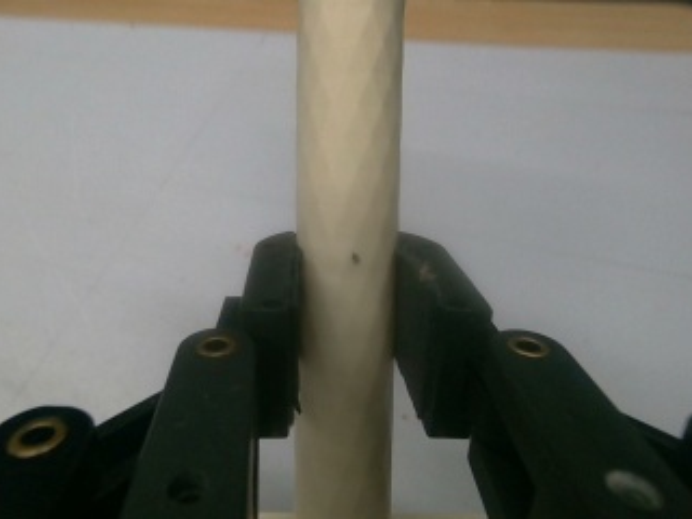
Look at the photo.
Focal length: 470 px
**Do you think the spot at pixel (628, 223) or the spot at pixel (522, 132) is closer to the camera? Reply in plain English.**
From the camera's viewpoint, the closer of the spot at pixel (628, 223) and the spot at pixel (522, 132) is the spot at pixel (628, 223).

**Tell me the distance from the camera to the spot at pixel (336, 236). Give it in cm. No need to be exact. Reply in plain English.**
The spot at pixel (336, 236) lies at roughly 9 centimetres from the camera.

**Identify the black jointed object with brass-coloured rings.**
A robot gripper

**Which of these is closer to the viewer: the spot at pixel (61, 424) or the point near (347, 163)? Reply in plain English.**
In this photo, of the spot at pixel (61, 424) and the point near (347, 163), the one closer to the camera is the spot at pixel (61, 424).

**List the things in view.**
A cream-coloured rod, a black two-fingered gripper, a pale flat surface and a light brown strip along the top.

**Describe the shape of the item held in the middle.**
It is long, straight and roughly cylindrical, with a faint diamond-like pattern on its surface.

